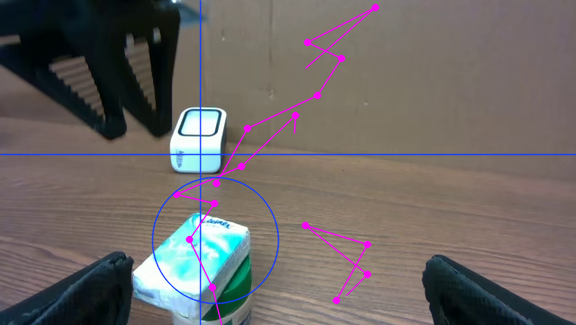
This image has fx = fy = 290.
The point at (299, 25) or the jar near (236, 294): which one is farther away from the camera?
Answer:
the point at (299, 25)
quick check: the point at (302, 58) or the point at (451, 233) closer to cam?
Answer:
the point at (451, 233)
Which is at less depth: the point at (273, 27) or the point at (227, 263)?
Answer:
the point at (227, 263)
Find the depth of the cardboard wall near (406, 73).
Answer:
about 54.0 cm
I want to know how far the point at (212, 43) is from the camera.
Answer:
about 59.0 cm
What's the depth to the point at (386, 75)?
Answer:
about 54.9 cm
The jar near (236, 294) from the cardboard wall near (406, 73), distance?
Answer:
about 49.5 cm
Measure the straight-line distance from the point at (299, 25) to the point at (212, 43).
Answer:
about 18.0 cm
